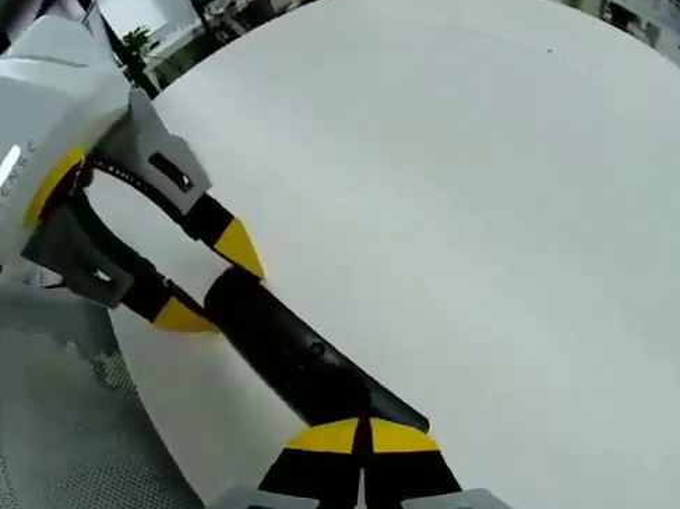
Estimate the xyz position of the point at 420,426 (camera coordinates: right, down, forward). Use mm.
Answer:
(37, 79, 116)

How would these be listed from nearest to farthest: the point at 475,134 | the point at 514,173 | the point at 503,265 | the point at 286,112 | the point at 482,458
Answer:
the point at 482,458
the point at 503,265
the point at 514,173
the point at 475,134
the point at 286,112

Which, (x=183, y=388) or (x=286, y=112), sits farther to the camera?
(x=286, y=112)

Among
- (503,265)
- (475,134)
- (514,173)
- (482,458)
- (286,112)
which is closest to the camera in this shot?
(482,458)

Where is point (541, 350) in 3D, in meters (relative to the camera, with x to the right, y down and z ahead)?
(0.107, 0.050, 0.124)

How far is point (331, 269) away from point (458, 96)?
0.206 metres

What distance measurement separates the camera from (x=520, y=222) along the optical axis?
162mm

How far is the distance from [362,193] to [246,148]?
14.4cm

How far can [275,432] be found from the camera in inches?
5.50

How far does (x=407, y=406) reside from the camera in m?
0.123

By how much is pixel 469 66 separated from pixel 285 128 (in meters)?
0.217

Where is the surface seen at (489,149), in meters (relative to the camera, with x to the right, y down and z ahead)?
(0.112, -0.083, 0.195)

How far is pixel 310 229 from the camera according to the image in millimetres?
199

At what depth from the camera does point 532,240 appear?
15.4 cm

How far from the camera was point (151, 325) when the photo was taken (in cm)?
19.9

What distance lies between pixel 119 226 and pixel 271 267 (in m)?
0.249

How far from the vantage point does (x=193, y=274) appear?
0.690ft

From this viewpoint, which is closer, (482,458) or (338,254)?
(482,458)

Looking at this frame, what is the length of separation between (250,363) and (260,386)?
0.016 m

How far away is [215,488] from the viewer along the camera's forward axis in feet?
0.418

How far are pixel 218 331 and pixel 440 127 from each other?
22.7 centimetres

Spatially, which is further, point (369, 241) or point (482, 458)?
point (369, 241)

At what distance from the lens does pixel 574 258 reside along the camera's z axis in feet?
0.461
